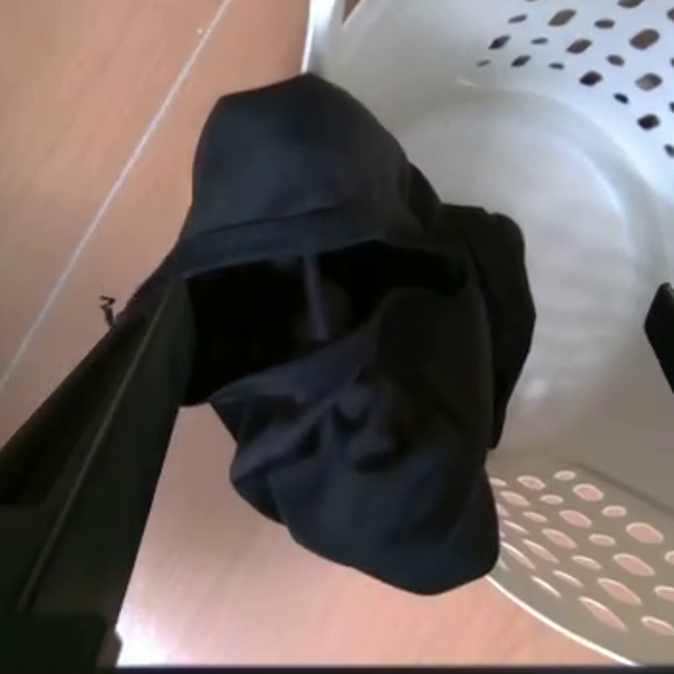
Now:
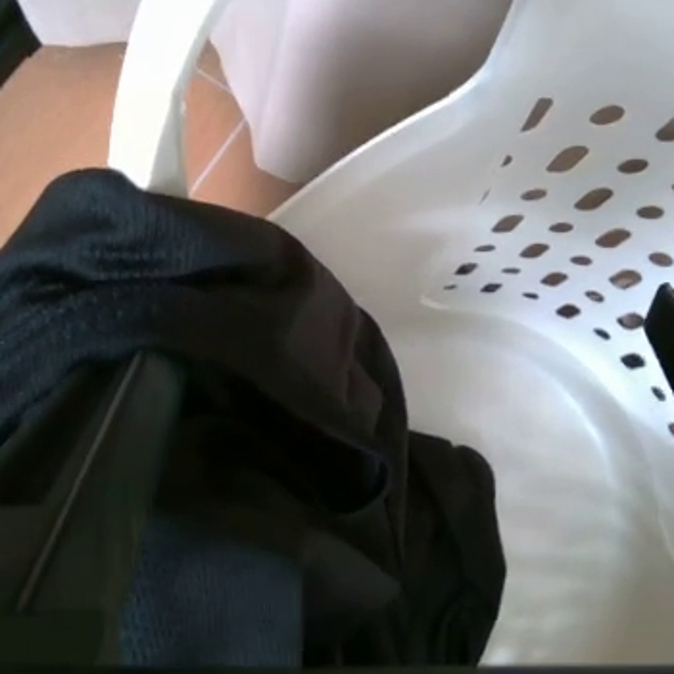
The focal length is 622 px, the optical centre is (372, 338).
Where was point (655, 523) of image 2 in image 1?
[666, 280]
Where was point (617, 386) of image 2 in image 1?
[643, 157]
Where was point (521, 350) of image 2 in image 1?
[558, 124]
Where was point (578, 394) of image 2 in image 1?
[608, 167]
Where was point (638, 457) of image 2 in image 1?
[652, 222]
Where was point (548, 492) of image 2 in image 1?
[574, 255]
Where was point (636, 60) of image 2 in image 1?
out of view
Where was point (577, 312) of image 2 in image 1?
[612, 82]
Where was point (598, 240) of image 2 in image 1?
[638, 0]
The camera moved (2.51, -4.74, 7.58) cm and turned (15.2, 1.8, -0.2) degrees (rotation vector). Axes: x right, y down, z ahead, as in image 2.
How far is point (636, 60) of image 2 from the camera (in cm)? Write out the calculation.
In image 1: out of view, so can't triangulate
Estimated depth ≈ 20.3 cm
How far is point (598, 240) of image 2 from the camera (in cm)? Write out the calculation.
In image 1: (638, 0)
Lens distortion: too large to triangulate
Estimated depth ≈ 35.5 cm
